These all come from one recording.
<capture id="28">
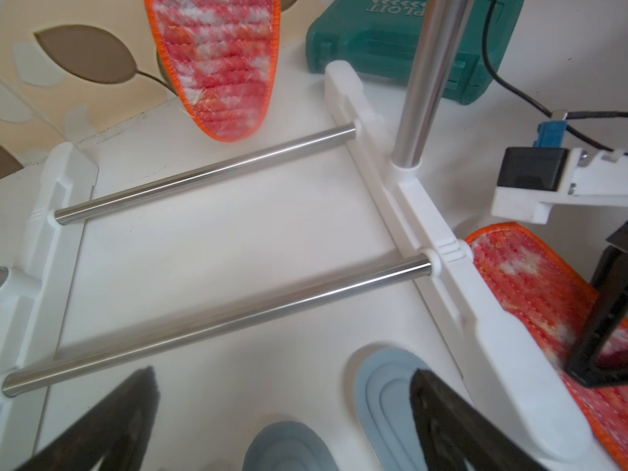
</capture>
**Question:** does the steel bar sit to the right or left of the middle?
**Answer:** Left

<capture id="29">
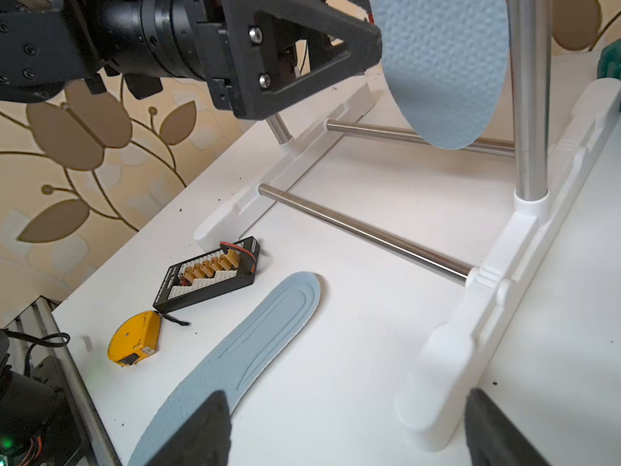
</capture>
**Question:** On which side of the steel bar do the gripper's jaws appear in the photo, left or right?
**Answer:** Left

